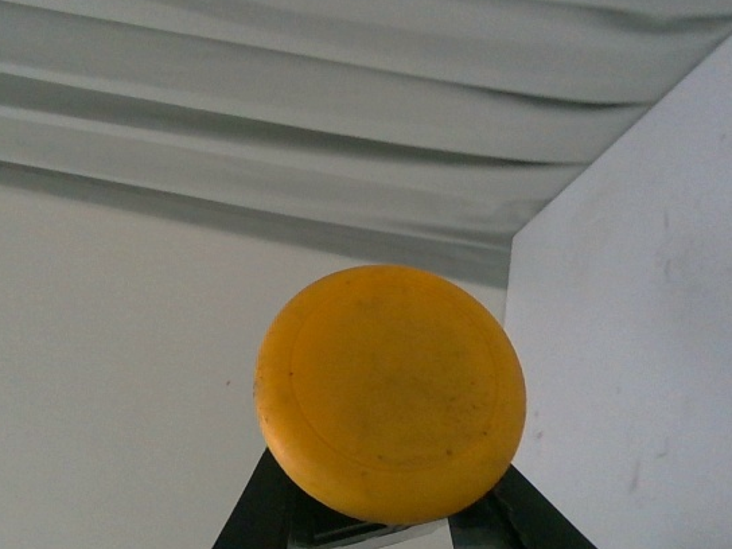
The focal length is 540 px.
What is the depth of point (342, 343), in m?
0.072
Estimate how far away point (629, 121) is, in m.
0.565
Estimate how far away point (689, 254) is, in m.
0.453
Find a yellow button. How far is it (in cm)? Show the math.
Pixel: (392, 385)
Opposite edges: (254, 394), (524, 394)
Span in the image = 524 − 254 = 270 px
Actual span ≈ 3.7 cm
Distance = focal length × actual span / span in the image = 540 × 3.7 / 270 = 7.4 cm
